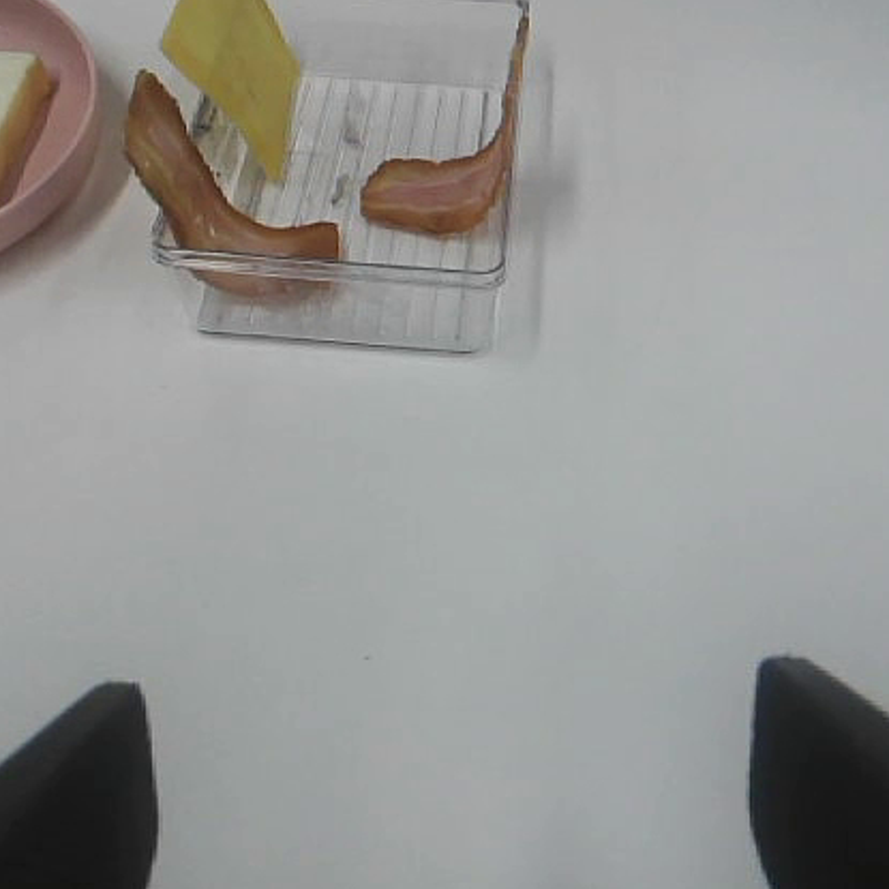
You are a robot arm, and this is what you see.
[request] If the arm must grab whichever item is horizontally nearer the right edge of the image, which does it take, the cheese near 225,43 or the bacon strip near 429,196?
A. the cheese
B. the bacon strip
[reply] B.
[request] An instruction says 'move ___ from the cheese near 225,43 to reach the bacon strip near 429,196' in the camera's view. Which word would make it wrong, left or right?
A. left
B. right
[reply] A.
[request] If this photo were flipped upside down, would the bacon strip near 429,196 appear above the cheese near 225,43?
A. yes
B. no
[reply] A.
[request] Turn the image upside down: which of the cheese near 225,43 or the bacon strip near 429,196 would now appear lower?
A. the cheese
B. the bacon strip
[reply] A.
